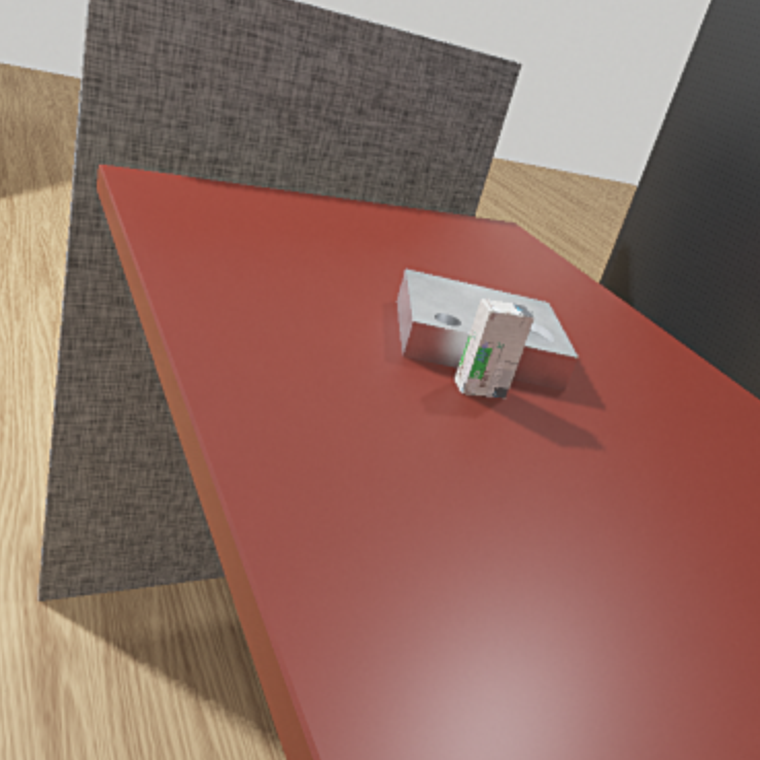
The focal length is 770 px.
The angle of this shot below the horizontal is 28 deg.
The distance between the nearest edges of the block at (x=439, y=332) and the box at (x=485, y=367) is 1.7 cm.
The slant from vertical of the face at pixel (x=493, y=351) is 0 deg.
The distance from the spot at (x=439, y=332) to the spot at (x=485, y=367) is 5.4 cm.
